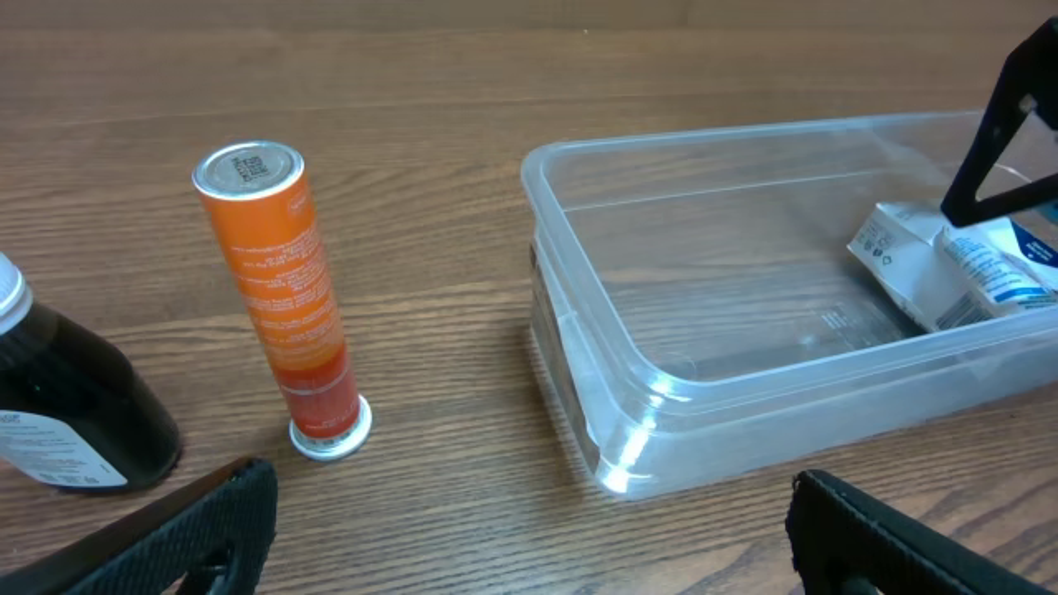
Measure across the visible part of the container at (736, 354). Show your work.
Physical span ≈ 15.7 cm
Opposite edges: (750, 128), (823, 447)
Span in the image = √((823 - 750)² + (447 - 128)²) = 327 px
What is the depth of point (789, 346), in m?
0.296
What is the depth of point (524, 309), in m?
0.297
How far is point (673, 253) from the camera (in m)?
0.313
